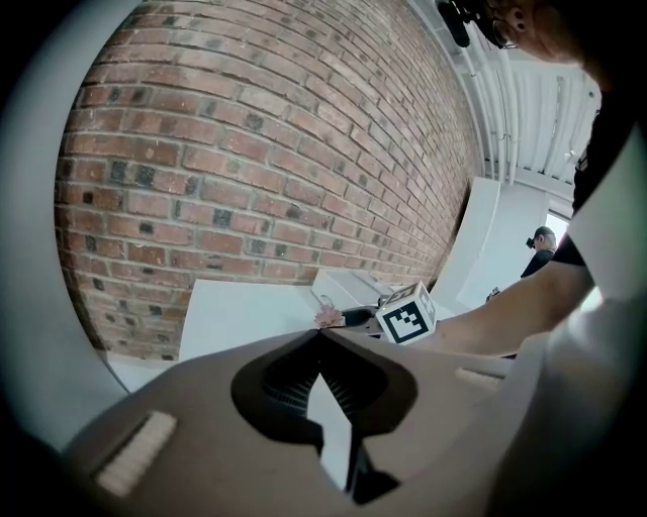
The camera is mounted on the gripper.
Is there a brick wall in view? Yes, there is.
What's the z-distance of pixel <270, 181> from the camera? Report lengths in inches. 13.5 in
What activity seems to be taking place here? Possibly demonstrating or testing a hand-held gripper
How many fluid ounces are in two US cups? 16 fluid ounces
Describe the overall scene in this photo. A wide, round-edged view shows a room with a reddish brick wall, white surfaces and a white ceiling with pipes. A person wearing glasses leans in from the right with an arm extended, near a white cube with a black-and-white square pattern and a small pink flower-like object. Another person in a dark cap is in the background, and dark gripper parts are in the foreground.
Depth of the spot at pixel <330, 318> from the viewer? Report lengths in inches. 11.2 in
